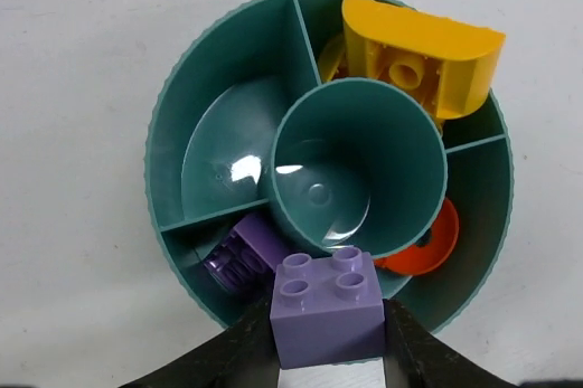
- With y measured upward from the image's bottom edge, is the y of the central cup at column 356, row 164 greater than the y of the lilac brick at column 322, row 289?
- Yes
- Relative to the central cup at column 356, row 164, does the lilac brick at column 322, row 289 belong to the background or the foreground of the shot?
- The foreground
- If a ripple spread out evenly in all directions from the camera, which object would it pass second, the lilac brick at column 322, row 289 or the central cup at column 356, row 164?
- The central cup
